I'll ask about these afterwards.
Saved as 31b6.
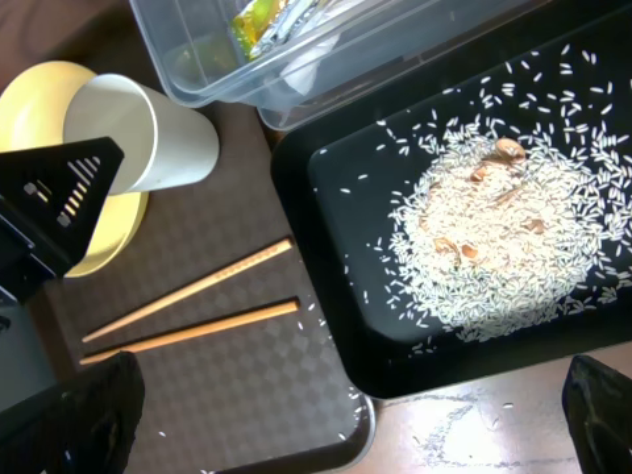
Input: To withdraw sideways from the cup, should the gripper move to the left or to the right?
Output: Right
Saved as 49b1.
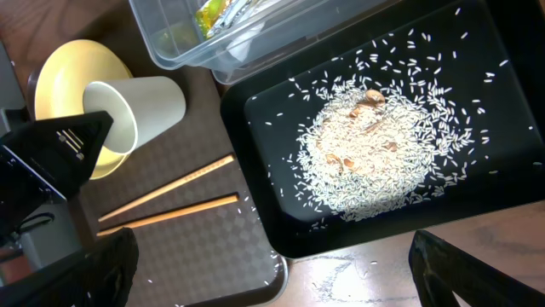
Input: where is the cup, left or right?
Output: Left
